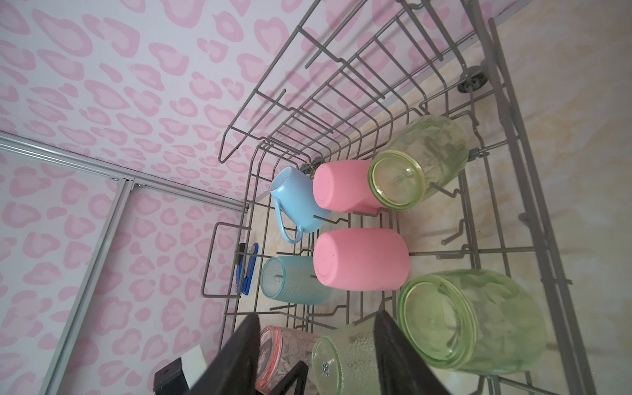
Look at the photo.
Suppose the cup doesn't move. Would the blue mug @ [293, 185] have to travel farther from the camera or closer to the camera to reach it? closer
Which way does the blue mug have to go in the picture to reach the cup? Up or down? down
